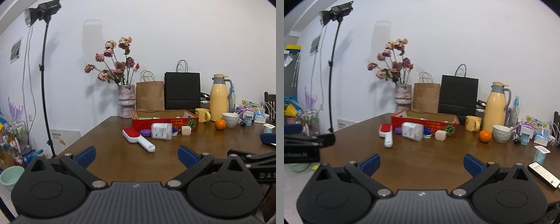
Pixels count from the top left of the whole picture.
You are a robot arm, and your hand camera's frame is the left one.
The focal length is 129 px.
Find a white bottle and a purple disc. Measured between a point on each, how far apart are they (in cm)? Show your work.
White bottle: at (161, 131), depth ≈ 51.0 cm
Purple disc: at (145, 132), depth ≈ 56.0 cm
Difference in the image plane ≈ 6.0 cm
Depth difference = 56.0 - 51.0 = 5.0 cm
Total distance = √(difference in the image plane² + depth difference²) = √(6.0² + 5.0²) = 7.8 cm
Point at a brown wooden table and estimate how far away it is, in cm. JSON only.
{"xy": [120, 155], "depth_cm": 41.1}
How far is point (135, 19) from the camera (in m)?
0.87
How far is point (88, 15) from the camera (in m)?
0.91
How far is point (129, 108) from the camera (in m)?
0.92
